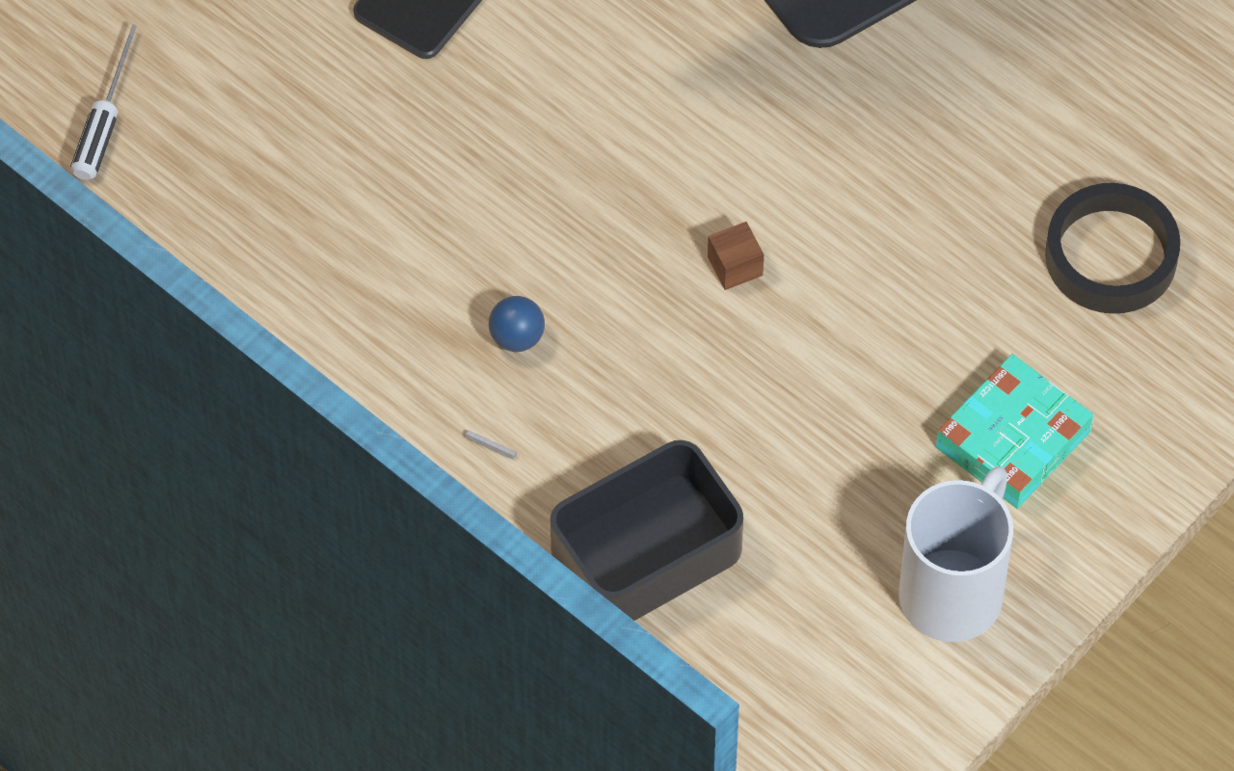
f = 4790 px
(1) depth from camera for the ball at pixel (516,324)
Solution: 3.36 meters.
(2) Which one is less deep in the scene, pixel (684,699) or pixel (13,553)?
Solution: Pixel (684,699).
(3) Could you estimate how far the mug at pixel (956,558) is from the camera?
Solution: 3.31 meters.
(4) Camera distance of pixel (1067,223)?
Solution: 3.43 meters.
